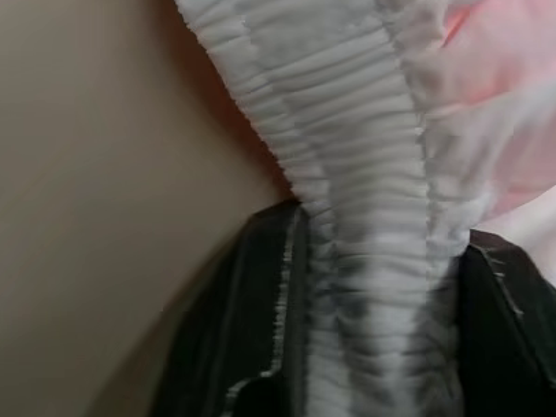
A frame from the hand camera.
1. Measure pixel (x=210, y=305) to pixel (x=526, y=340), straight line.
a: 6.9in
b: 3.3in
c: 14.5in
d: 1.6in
d
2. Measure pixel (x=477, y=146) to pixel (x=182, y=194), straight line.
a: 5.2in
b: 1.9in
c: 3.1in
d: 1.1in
b
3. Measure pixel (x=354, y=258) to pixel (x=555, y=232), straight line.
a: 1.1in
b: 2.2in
b
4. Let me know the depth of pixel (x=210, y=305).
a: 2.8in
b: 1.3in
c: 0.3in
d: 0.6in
a
